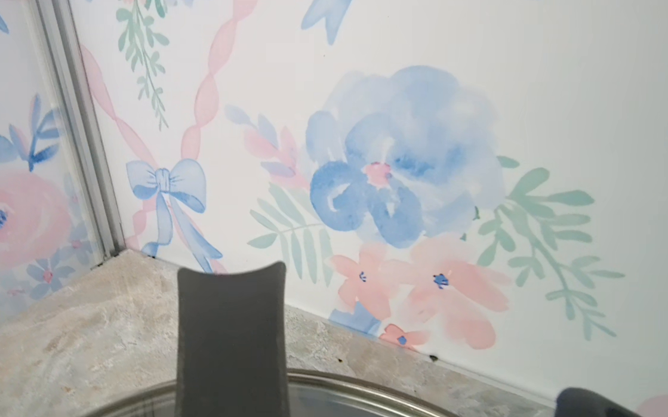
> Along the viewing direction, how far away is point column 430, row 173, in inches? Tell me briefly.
Depth: 14.0 in.
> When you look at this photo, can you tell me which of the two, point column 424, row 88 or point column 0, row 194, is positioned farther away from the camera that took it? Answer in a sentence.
That's point column 0, row 194.
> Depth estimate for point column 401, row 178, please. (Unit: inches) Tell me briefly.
Roughly 14.4 in from the viewpoint.
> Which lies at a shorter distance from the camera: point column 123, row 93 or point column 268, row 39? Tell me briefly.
Point column 268, row 39, I think.
